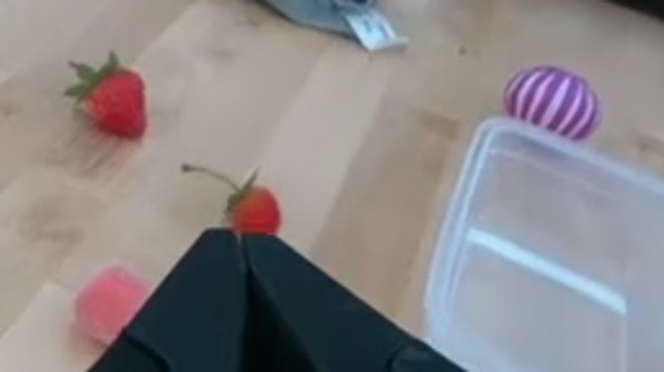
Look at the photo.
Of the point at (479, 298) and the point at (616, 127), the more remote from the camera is the point at (616, 127).
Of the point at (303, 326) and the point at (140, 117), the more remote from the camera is the point at (140, 117).
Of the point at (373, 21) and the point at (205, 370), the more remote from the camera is the point at (373, 21).
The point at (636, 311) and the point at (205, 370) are forty-two centimetres apart.
